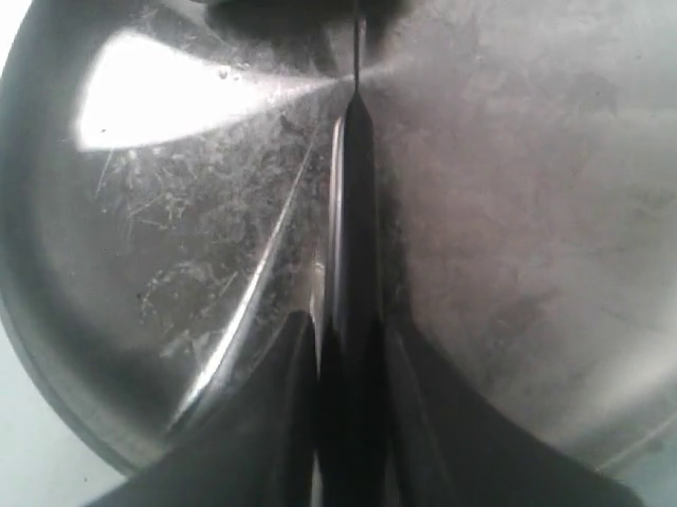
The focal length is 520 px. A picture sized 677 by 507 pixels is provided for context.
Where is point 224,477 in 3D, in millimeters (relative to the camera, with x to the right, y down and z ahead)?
(-13, 30, 63)

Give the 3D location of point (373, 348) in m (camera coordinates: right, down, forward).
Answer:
(0.008, 0.025, 0.110)

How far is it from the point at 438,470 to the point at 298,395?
0.096ft

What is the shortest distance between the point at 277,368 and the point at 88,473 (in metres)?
0.090

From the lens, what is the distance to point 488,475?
61 millimetres

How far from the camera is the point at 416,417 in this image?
77 millimetres

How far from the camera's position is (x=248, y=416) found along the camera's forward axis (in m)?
0.079

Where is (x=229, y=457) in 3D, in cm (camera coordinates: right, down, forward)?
(-1.4, 3.0, 6.8)

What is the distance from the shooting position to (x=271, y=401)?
0.083 m

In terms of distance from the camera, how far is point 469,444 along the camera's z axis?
69 mm

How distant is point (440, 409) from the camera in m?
0.078

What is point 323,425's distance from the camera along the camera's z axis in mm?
105

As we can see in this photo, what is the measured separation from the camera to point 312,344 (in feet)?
0.335

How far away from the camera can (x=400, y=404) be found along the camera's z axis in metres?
0.082

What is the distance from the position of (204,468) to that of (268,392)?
0.069 feet
